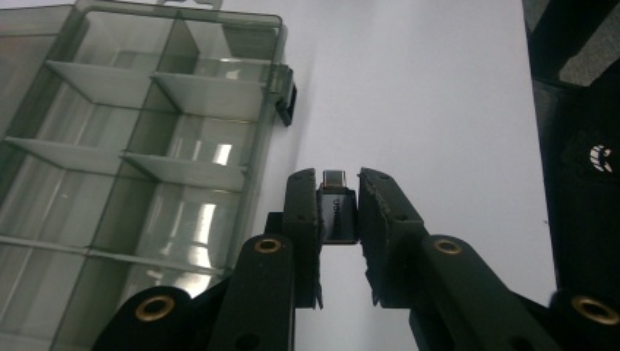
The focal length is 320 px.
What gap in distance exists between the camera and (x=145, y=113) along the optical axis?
17.1 centimetres

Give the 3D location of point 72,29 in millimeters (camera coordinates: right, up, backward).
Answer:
(-146, 90, -194)

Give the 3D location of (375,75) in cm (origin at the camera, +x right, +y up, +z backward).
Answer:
(4.6, 7.0, -22.2)

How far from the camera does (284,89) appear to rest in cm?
18.3

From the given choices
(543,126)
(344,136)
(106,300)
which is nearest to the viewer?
(106,300)

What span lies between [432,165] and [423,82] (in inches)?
2.45

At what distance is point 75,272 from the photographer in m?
0.179

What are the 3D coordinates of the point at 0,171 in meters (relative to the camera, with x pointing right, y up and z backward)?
(-0.160, 0.002, -0.163)

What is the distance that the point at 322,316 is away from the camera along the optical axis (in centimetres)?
17.1

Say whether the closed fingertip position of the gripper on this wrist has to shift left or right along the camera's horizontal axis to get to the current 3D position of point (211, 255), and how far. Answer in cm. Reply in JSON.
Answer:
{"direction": "left", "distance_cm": 6.6}

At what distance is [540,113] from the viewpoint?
0.901 feet

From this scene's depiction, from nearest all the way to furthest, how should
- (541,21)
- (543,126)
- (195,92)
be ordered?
(195,92), (543,126), (541,21)

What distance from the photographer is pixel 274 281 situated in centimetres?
5.8

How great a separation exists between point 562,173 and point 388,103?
14.2cm

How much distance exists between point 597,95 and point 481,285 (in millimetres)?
288

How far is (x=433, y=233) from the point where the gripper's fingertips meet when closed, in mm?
99

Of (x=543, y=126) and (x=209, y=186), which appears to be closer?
(x=209, y=186)

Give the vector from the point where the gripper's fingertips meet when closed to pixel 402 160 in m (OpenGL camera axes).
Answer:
(0.049, 0.017, -0.087)

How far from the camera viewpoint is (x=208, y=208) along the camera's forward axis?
0.624 ft

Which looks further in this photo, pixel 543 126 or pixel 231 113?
pixel 543 126

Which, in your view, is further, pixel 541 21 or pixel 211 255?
pixel 541 21

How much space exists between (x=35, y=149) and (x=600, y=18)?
1.808ft

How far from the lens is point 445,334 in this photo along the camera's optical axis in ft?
0.202

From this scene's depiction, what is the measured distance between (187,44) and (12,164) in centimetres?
11.8

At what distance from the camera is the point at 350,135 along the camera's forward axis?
0.207 m

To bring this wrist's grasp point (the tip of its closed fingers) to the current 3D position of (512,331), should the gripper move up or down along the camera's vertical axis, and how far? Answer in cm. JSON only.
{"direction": "down", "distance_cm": 1.6}

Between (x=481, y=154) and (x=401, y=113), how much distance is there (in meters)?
0.057
